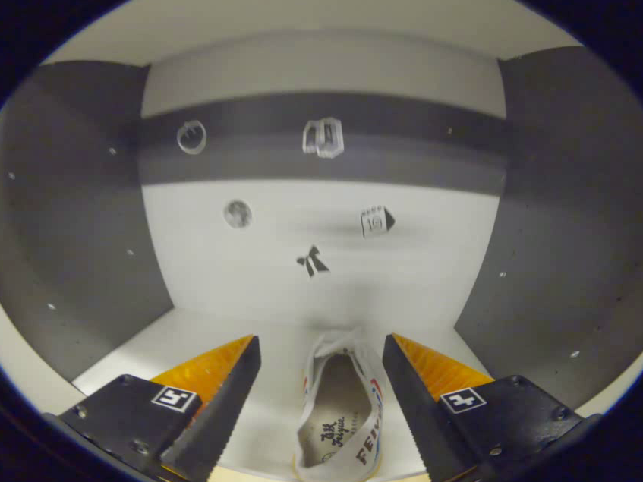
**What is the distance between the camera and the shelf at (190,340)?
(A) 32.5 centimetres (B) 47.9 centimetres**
(A)

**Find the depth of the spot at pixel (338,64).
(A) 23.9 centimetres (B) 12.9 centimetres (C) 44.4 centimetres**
(A)

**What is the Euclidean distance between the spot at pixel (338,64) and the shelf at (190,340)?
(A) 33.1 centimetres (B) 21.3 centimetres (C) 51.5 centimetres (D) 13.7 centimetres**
(C)

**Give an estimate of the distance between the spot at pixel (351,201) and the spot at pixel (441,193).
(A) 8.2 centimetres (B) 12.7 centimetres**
(B)

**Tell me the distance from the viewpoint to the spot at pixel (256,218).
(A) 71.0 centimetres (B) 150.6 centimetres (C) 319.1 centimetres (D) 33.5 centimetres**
(D)

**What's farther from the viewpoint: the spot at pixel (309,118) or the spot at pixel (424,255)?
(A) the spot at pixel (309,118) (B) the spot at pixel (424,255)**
(B)

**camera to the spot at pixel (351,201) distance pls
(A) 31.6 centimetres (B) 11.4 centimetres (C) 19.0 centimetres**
(A)

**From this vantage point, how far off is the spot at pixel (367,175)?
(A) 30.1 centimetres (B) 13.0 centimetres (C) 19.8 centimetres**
(A)

